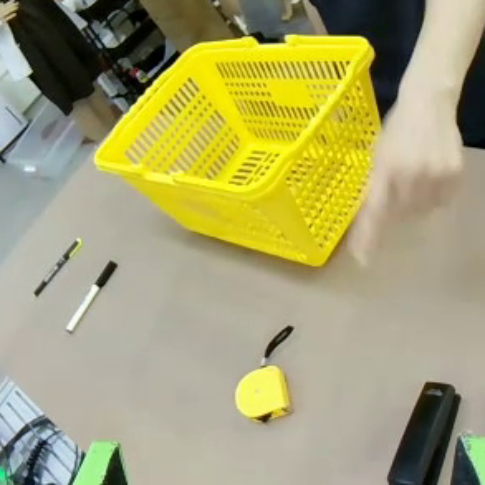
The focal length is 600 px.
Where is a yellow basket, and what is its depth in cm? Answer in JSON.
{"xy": [250, 141], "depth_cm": 96.5}
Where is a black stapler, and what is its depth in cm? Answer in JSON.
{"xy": [426, 436], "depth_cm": 51.6}
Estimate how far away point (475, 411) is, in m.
0.55
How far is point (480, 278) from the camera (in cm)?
63.8
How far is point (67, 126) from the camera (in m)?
3.52
